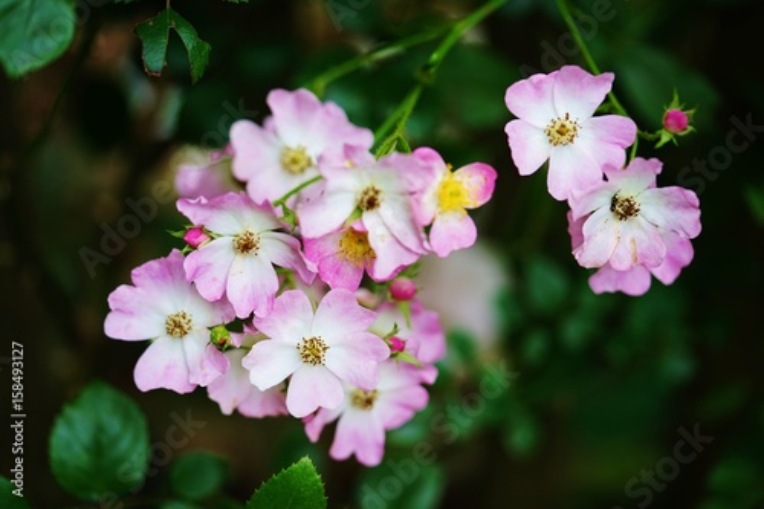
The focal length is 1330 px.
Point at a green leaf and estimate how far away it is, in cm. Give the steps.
Location: (100, 444)
Edges: (90, 499), (109, 385)
Size in pixels = sqrt((109 - 90)**2 + (499 - 385)**2) = 116 px
Actual size ~ 3.8 cm
Distance from the camera = focal length * actual size / size in pixels = 1330 * 3.8 / 116 = 43.6 cm
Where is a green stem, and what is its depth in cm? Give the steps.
Location: (373, 58)
Edges: (306, 87), (449, 26)
Size in pixels = sqrt((449 - 306)**2 + (87 - 26)**2) = 155 px
Actual size ~ 5.2 cm
Distance from the camera = focal length * actual size / size in pixels = 1330 * 5.2 / 155 = 44.6 cm
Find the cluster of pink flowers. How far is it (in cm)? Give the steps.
Location: (304, 277)
Edges: (191, 390), (424, 149)
Size in pixels = sqrt((424 - 191)**2 + (390 - 149)**2) = 335 px
Actual size ~ 9.8 cm
Distance from the camera = focal length * actual size / size in pixels = 1330 * 9.8 / 335 = 38.9 cm
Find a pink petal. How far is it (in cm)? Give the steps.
Location: (341, 315)
Edges: (314, 318), (375, 312)
Size in pixels = sqrt((375 - 314)**2 + (318 - 312)**2) = 61 px
Actual size ~ 1.8 cm
Distance from the camera = focal length * actual size / size in pixels = 1330 * 1.8 / 61 = 39.2 cm
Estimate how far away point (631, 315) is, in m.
0.577
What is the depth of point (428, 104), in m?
0.481
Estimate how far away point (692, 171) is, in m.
0.533
